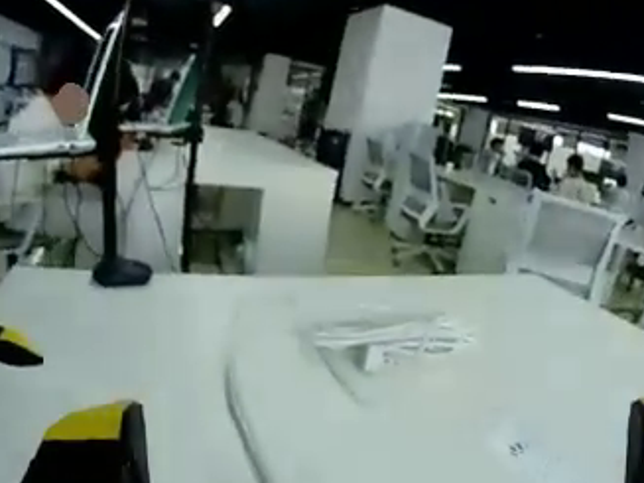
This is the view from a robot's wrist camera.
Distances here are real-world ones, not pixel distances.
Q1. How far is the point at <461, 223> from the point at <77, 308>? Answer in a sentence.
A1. The real-world distance between the point at <461, 223> and the point at <77, 308> is approximately 285.2 cm.

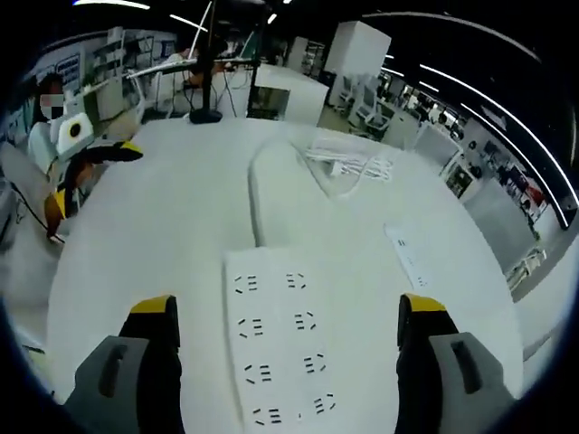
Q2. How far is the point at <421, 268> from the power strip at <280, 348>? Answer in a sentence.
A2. The real-world distance between the point at <421, 268> and the power strip at <280, 348> is approximately 28.1 cm.

